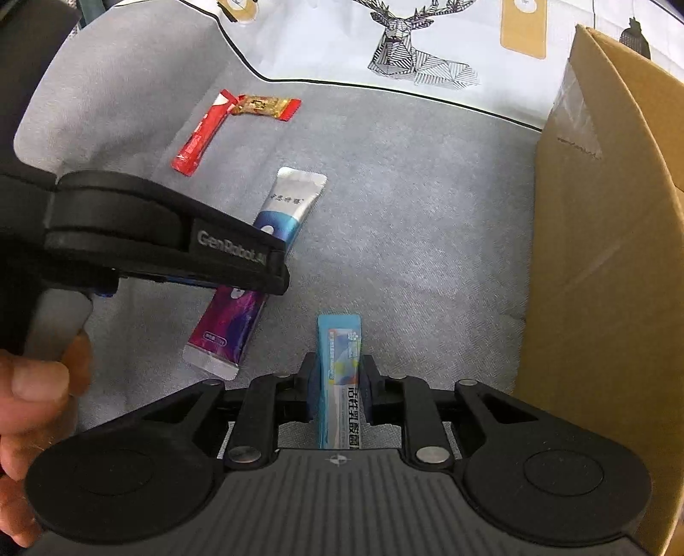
[INFO] d(the spot at pixel 517,132, the spot at pixel 278,39) (mm): 297
[INFO] less depth (the spot at pixel 517,132 vs the spot at pixel 410,334): spot at pixel 410,334
[INFO] distant one of the spot at pixel 441,382, the spot at pixel 325,253: spot at pixel 325,253
[INFO] the spot at pixel 341,520 → the spot at pixel 154,335 length (mm): 212
